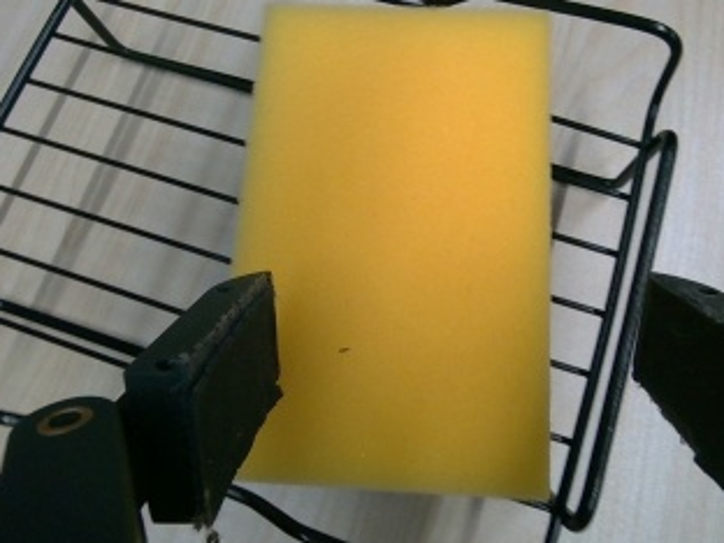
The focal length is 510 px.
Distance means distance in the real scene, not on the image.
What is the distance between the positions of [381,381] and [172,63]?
158 millimetres

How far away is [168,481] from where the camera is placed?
0.228 feet

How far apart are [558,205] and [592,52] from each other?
6.5 centimetres

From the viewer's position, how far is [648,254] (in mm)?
122

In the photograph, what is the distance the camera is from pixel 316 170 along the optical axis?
0.394 ft

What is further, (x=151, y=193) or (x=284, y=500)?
(x=151, y=193)

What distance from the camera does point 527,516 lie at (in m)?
0.152

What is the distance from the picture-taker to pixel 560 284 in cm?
16.7

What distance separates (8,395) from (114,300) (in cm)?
4.6

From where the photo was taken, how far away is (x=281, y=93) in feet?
0.409

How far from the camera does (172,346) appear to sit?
72 millimetres

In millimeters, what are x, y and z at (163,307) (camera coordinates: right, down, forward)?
(-68, 12, 181)

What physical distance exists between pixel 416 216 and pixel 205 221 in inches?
3.93

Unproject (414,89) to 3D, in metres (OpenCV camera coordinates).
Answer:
(0.013, -0.044, 0.120)

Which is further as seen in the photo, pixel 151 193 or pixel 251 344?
pixel 151 193

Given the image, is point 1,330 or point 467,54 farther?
point 1,330

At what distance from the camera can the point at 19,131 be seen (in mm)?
189

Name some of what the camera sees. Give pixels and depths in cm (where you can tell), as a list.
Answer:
- yellow sponge (397, 237): 11.5 cm
- black wire basket (38, 168)
